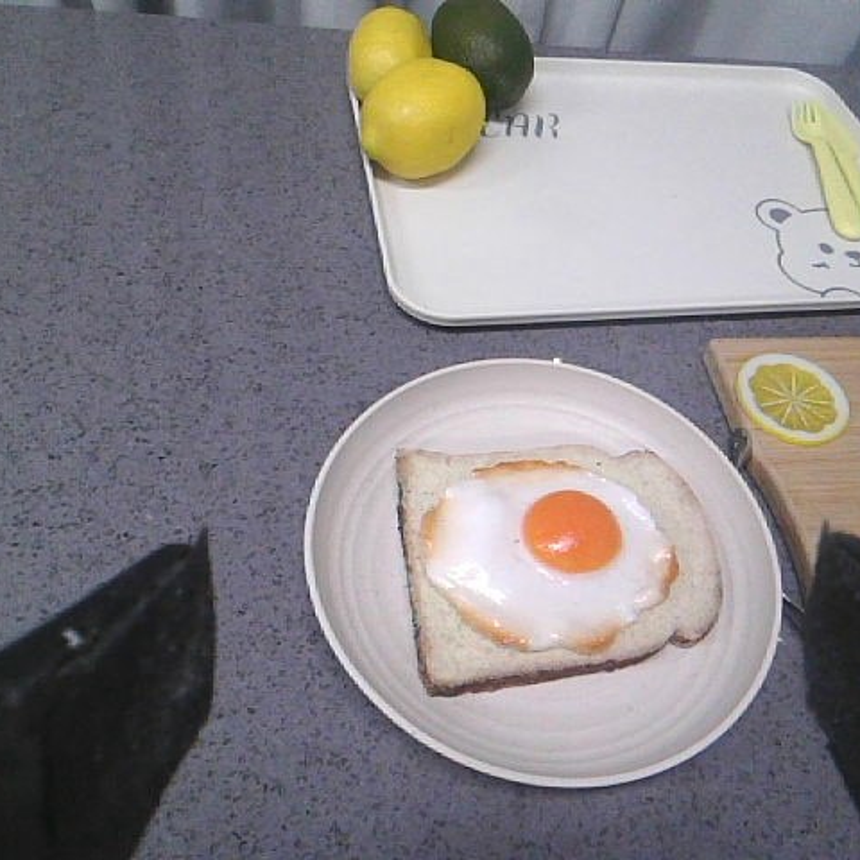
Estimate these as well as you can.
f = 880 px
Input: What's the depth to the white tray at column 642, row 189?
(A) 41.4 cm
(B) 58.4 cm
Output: B
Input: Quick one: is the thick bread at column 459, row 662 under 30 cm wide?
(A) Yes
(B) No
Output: A
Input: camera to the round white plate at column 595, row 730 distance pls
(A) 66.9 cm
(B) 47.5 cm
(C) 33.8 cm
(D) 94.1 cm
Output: C
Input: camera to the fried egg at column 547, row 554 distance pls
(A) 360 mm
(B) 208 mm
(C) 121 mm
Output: A
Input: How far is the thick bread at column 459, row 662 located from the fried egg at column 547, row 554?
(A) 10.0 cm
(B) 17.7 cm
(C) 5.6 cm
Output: C
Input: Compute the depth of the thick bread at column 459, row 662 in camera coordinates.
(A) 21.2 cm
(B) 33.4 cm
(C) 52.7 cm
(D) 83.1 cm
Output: B
